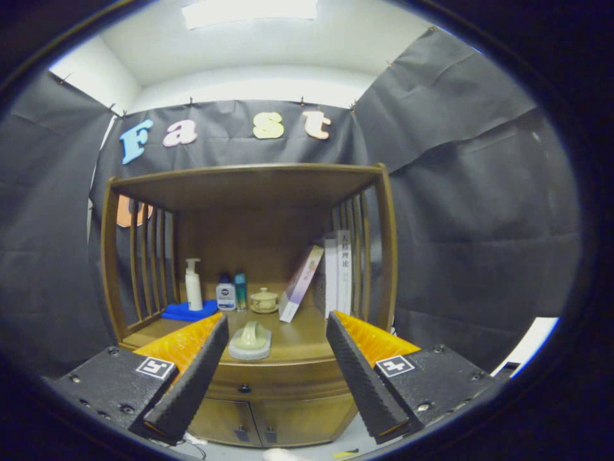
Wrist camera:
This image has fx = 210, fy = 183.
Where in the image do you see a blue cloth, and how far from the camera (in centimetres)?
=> [187, 315], 49.1 centimeters
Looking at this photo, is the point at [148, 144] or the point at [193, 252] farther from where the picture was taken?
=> The point at [148, 144].
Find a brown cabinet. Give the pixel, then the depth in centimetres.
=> [272, 378], 29.8 centimeters
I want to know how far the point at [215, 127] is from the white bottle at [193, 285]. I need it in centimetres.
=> 102.3 centimeters.
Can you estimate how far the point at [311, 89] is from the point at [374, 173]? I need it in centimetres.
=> 135.1 centimeters.
